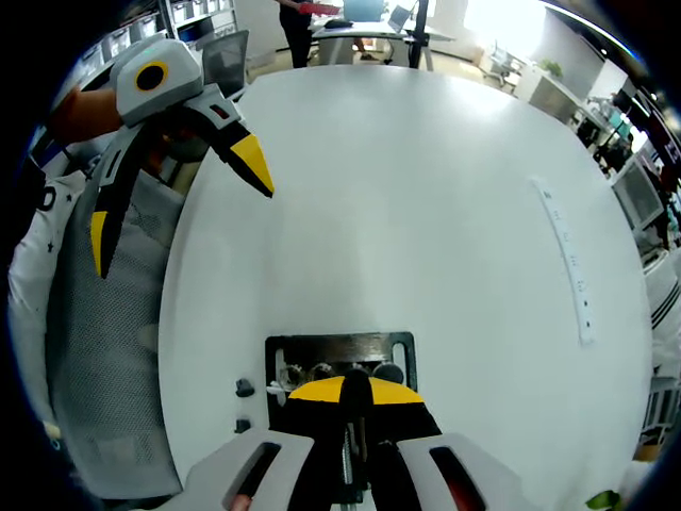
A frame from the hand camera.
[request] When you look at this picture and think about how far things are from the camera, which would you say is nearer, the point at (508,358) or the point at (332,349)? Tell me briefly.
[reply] That would be the point at (332,349).
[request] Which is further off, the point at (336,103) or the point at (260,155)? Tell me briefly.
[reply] Looks like the point at (336,103).
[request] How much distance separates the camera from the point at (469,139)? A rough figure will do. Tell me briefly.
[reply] I'd estimate 12 inches.
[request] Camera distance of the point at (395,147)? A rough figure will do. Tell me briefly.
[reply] 11 inches from the camera.
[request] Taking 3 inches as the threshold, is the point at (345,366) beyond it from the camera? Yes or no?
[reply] yes
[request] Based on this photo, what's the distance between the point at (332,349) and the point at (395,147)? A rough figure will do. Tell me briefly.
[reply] Somewhere around 11 inches.
